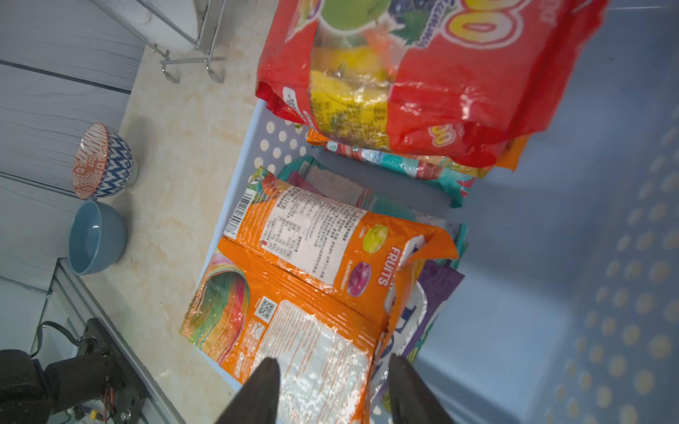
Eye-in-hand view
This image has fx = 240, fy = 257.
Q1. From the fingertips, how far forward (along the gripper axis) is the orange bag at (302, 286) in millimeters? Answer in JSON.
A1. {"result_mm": 45}

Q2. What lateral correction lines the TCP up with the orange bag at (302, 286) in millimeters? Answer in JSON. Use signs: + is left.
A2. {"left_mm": 20}

